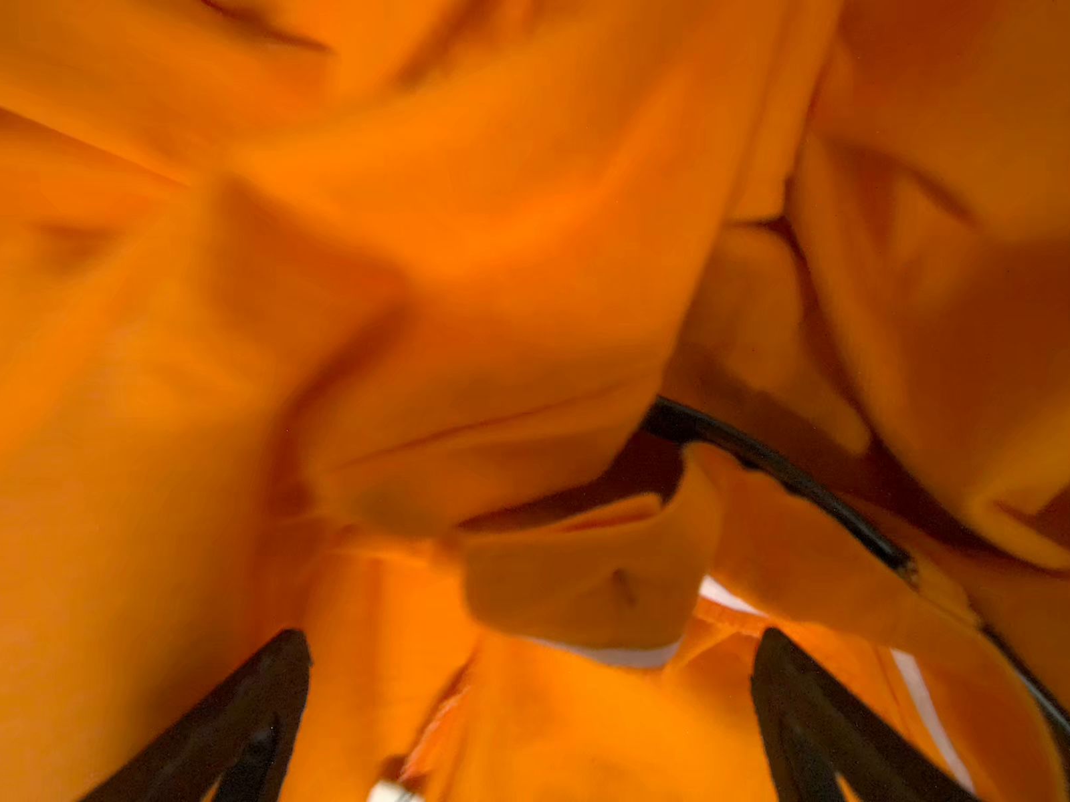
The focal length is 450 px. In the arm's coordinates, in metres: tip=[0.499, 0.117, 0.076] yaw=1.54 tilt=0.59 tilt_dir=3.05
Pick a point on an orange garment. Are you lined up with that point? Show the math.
Orange garment: pixel (223, 293)
Where the gripper would land: (532, 648)
Gap right in the picture ~ -0.052 m
Gap up in the picture ~ 0.062 m
Picture right, in the arm's axes = (cos(yaw), sin(yaw)) = (cos(1.54), sin(1.54)) = (0.031, 1.000)
Picture up, in the arm's axes = (-sin(yaw), cos(yaw)) = (-1.000, 0.031)
Move = gap right * picture right + gap up * picture up = -0.052 * (0.031, 1.000) + 0.062 * (-1.000, 0.031) = (-0.064, -0.050) m
Target = tip + move = (0.499, 0.117) + (-0.064, -0.050) = (0.435, 0.067) m
Length of the move = sqrt((-0.064)**2 + (-0.050)**2) = 0.081 m
Lined up (within 0.02 m)? 0.081 >= 0.02, so no
